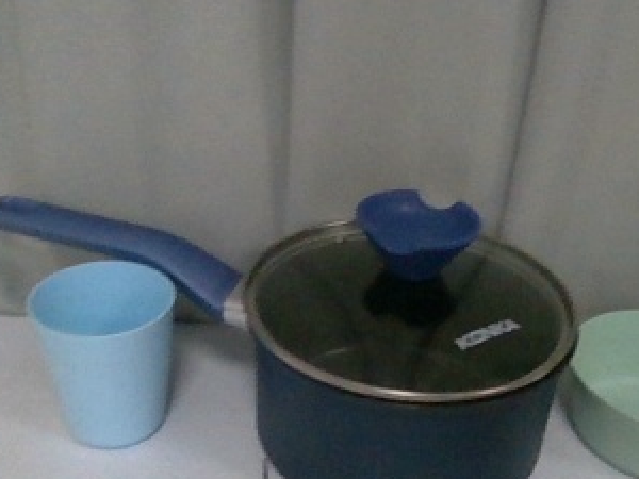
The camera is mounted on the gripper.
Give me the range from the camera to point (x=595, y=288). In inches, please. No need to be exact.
22 inches
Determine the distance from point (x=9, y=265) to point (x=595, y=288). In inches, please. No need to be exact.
15 inches
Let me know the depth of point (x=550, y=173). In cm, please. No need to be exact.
50 centimeters
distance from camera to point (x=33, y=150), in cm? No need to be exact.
49 centimeters
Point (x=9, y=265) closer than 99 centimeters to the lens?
yes
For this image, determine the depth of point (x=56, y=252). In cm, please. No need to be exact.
53 centimeters
